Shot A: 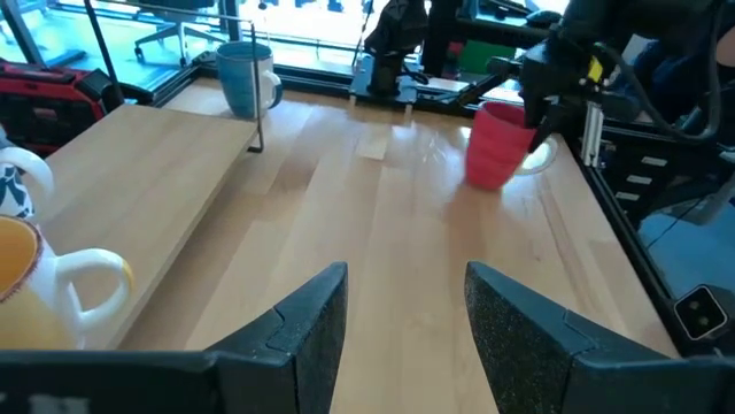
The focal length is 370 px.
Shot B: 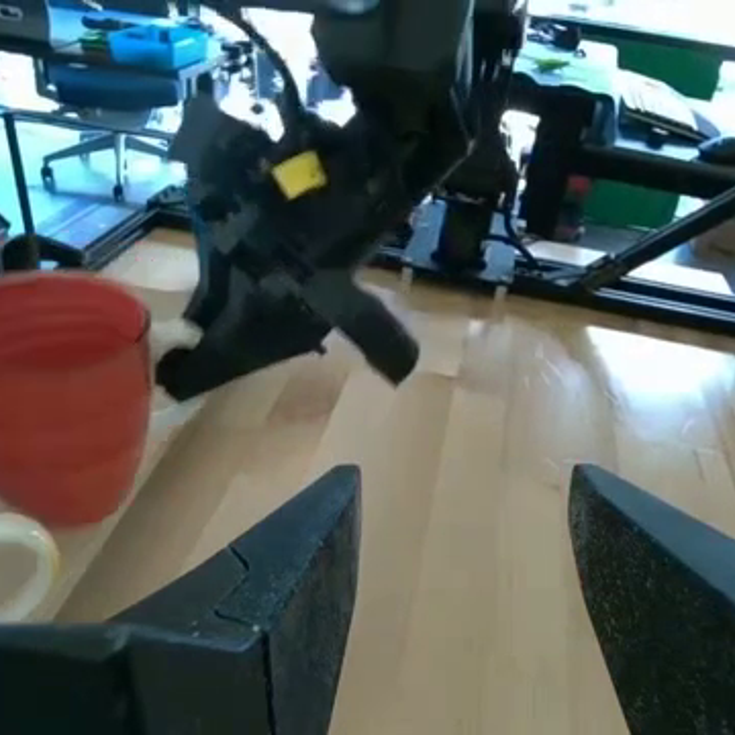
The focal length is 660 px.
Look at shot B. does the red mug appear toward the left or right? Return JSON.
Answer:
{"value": "left"}
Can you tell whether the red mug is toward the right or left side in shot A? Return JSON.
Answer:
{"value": "right"}
